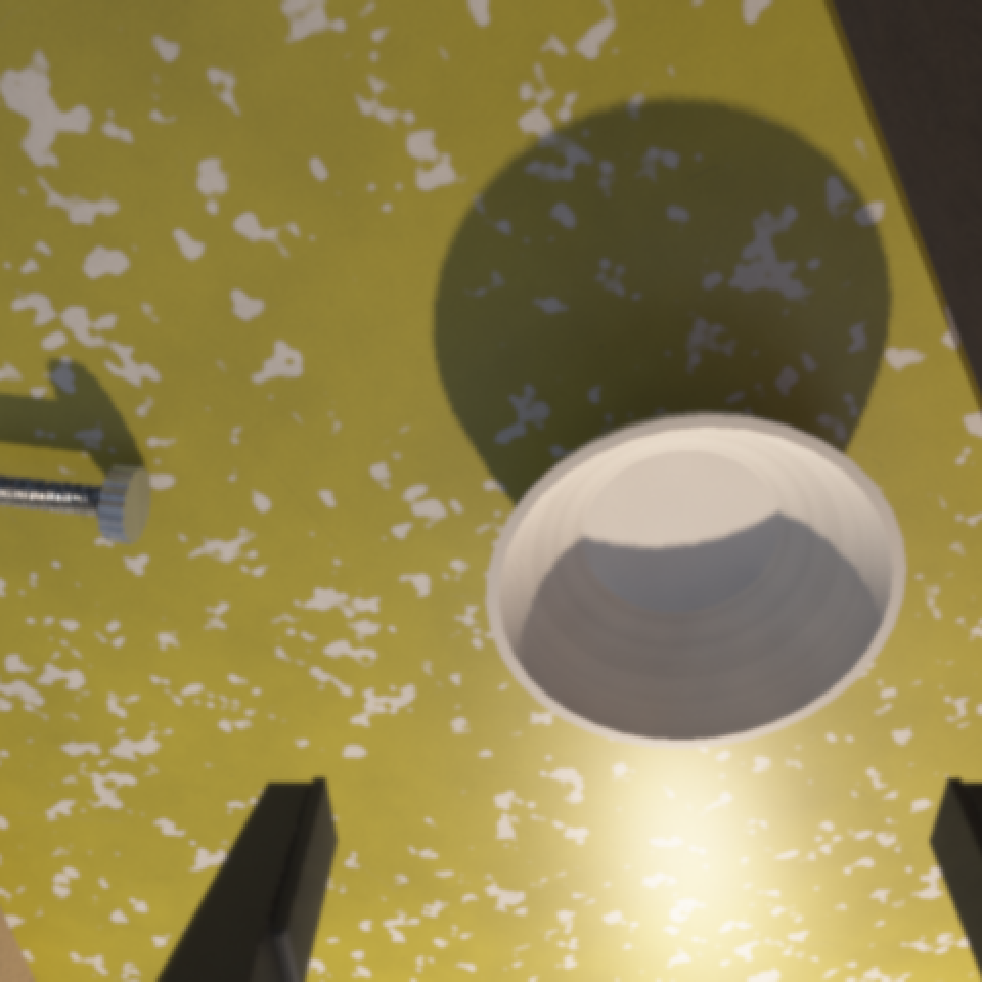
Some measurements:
[request] Give me the side offset to the surface at <266, 594>, measured from the fingertips. Give it in centimetres. Roughly is fine. Write numbers in words.
[reply] left: nine centimetres
[request] you're the gripper. is the bowl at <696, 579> less than 9 centimetres from your fingertips? Reply YES or NO.
[reply] NO
[request] Where does the bolt sit, left or right, with respect to the gripper?
[reply] left
